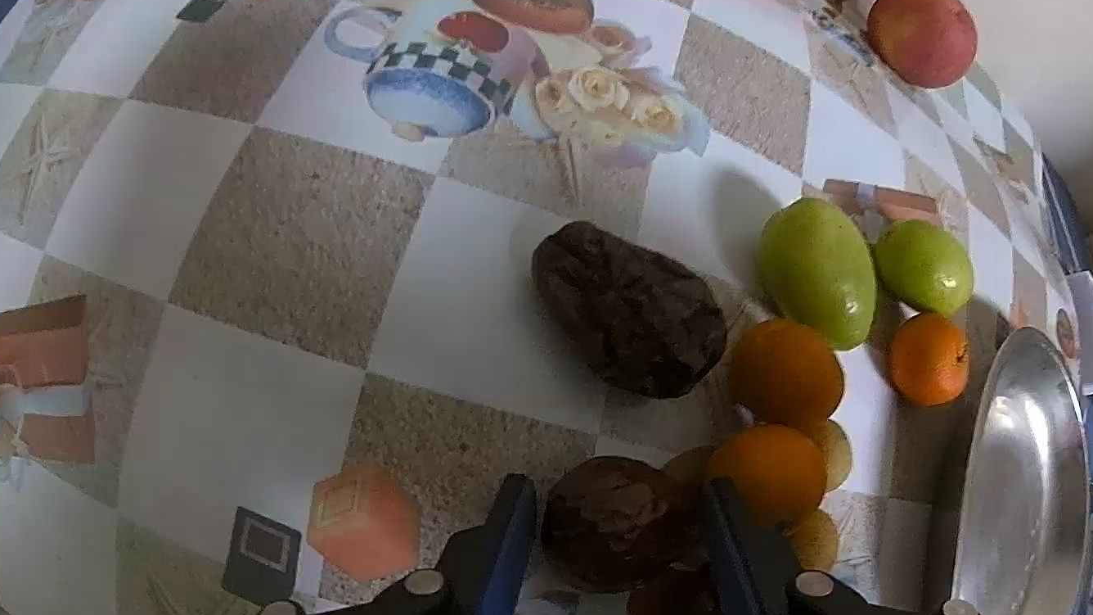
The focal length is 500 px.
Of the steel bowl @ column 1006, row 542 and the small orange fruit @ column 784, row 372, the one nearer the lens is the small orange fruit.
